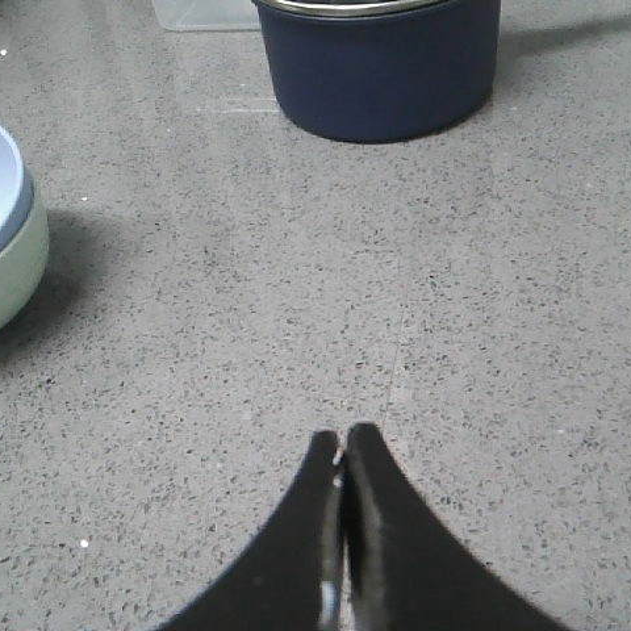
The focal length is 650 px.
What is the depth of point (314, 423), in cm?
28.2
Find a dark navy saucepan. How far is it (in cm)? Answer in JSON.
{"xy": [384, 71], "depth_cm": 38.9}
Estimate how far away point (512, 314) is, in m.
0.313
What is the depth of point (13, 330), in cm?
34.1
